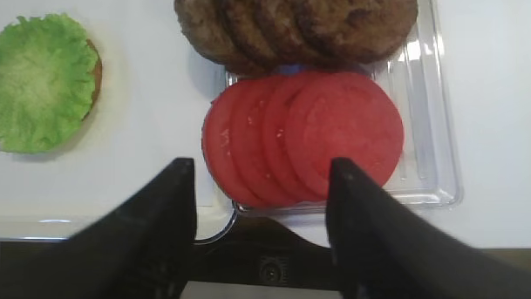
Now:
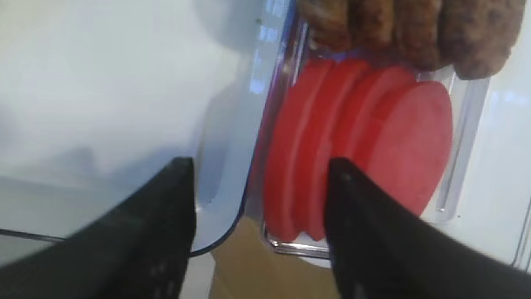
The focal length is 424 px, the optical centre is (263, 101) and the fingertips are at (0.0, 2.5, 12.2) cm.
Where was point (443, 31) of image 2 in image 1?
[304, 36]
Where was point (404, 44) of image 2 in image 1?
[282, 53]
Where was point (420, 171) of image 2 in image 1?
[368, 144]
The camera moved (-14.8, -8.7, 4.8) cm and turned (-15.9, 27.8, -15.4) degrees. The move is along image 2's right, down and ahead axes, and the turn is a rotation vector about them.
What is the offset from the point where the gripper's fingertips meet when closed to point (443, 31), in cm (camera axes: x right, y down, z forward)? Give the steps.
Match in image 1: (304, 36)
Lens distortion: small
With the camera's turn undone = (304, 36) rotated by (15.9, -27.8, 15.4) degrees = (122, -118)
Disparity in x = 122 - 443 = -321 px
Pixels from centre = 122 - 263 = -141 px
Depth = (focal length * move right - pixels from centre * move ahead) / disparity = (424 * (-14.8) - (-141) * 4.8) / (-321) = (-6275.2 - (-676.8)) / (-321) = -5598.4 / (-321) = 17.4 cm
Right of the camera = (x - centre x) * depth / focal length = (443 - 263) * 17.4 / 424 = 7.4 cm
Down from the camera = (y - centre y) * depth / focal length = (31 - 101) * 17.4 / 424 = -2.9 cm
Offset = (right, down, depth) - fingertips = (7.4, -2.9, 17.4) - (0.0, 2.5, 12.2) = (7.4, -5.4, 5.2) cm
Between the fingers? no
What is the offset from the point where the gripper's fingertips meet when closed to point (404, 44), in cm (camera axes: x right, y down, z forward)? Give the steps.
Match in image 1: (282, 53)
Lens distortion: small
With the camera's turn undone = (282, 53) rotated by (15.9, -27.8, 15.4) degrees = (91, -109)
Disparity in x = 91 - 404 = -313 px
Pixels from centre = 91 - 263 = -172 px
Depth = (focal length * move right - pixels from centre * move ahead) / disparity = (424 * (-14.8) - (-172) * 4.8) / (-313) = (-6275.2 - (-825.6)) / (-313) = -5449.6 / (-313) = 17.4 cm
Right of the camera = (x - centre x) * depth / focal length = (404 - 263) * 17.4 / 424 = 5.8 cm
Down from the camera = (y - centre y) * depth / focal length = (44 - 101) * 17.4 / 424 = -2.3 cm
Offset = (right, down, depth) - fingertips = (5.8, -2.3, 17.4) - (0.0, 2.5, 12.2) = (5.8, -4.8, 5.2) cm
Between the fingers? no
